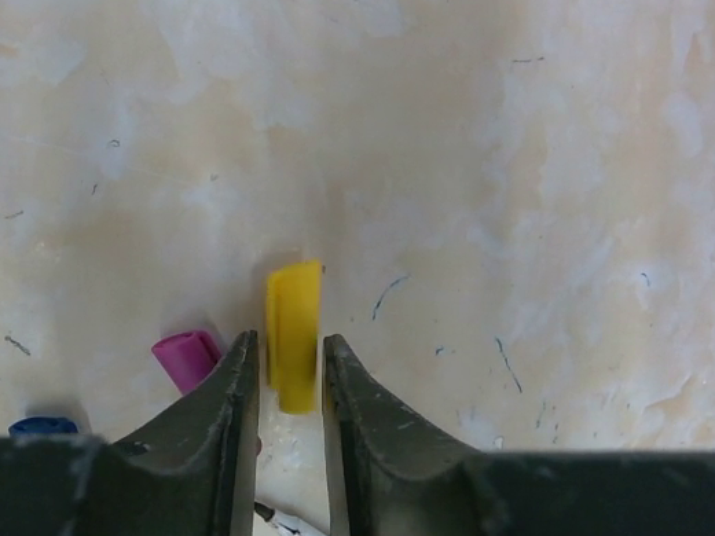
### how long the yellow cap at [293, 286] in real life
4.2 cm.

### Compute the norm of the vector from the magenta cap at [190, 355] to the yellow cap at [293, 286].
3.2 cm.

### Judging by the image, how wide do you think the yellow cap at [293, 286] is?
1.4 cm.

